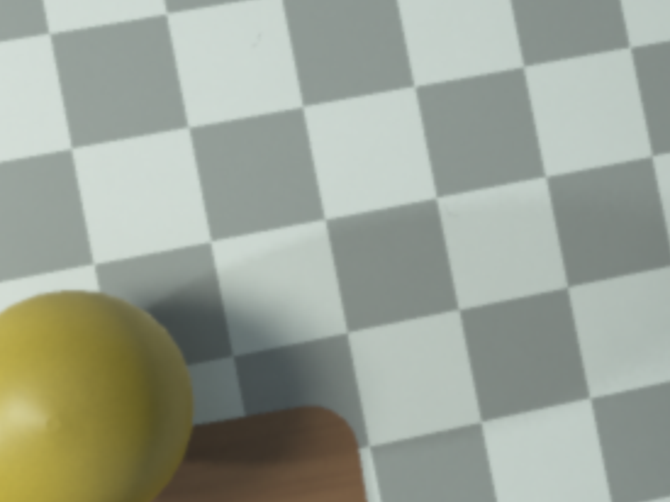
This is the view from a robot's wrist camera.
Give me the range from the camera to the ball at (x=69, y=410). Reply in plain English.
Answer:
Close to 20.1 cm.
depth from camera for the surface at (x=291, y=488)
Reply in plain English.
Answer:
Close to 24.5 cm.
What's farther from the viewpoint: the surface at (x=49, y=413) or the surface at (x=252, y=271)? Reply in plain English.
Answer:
The more distant is the surface at (x=252, y=271).
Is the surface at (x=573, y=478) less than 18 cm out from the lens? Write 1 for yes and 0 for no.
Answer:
0
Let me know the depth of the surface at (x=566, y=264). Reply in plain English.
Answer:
Its depth is about 25.1 cm.
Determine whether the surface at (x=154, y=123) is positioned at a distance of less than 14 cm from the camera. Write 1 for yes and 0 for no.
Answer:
0
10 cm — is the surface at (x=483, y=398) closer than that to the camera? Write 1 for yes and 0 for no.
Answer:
0
